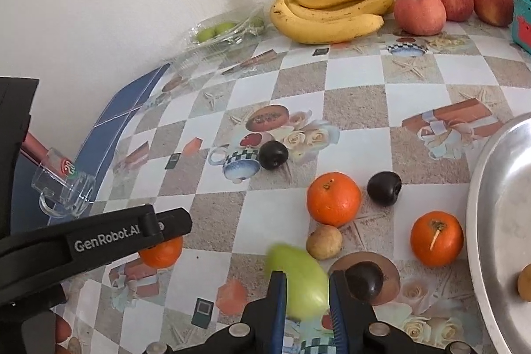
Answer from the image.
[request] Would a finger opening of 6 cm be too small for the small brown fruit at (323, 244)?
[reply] No
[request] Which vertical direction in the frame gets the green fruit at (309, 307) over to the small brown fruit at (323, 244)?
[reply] Up
